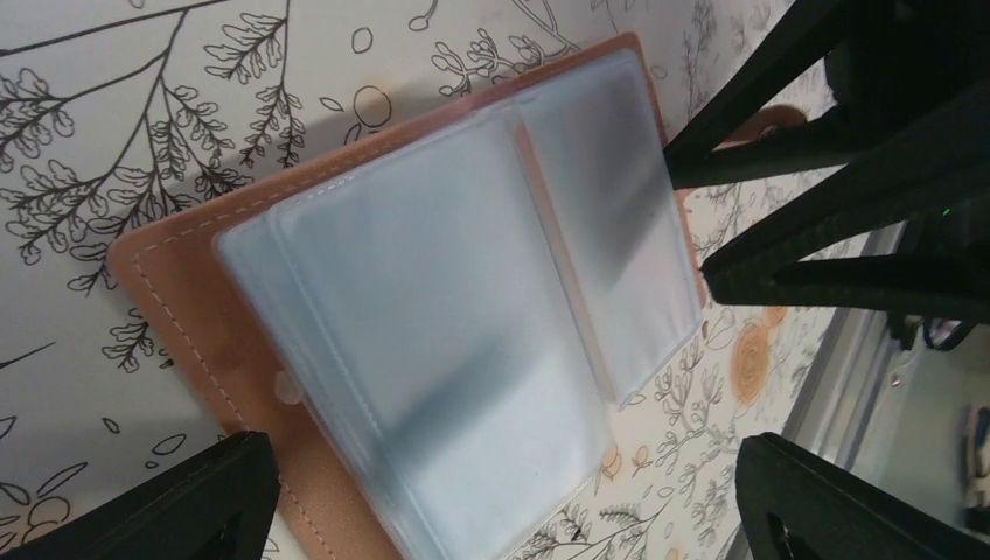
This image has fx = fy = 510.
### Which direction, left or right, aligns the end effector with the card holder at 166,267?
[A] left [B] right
A

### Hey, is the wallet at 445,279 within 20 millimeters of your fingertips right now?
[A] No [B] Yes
A

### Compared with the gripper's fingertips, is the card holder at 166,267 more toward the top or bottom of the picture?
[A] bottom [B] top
B

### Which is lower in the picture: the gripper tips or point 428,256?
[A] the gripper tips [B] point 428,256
A

